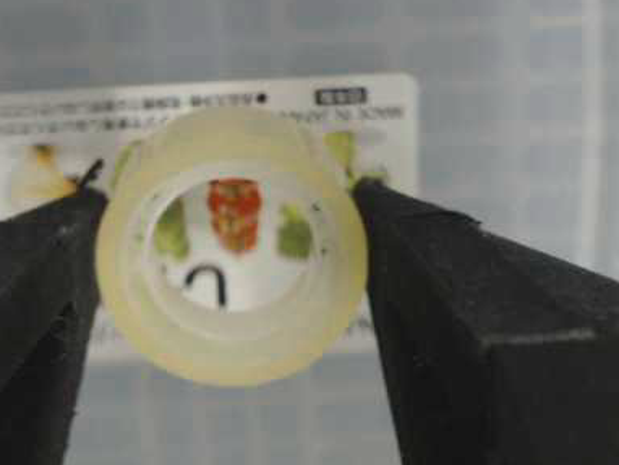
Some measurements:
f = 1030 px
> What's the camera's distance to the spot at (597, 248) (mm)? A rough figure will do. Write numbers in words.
one hundred ninety-three millimetres
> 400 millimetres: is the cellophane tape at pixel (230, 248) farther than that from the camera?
no
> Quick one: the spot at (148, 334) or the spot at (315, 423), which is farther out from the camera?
the spot at (315, 423)
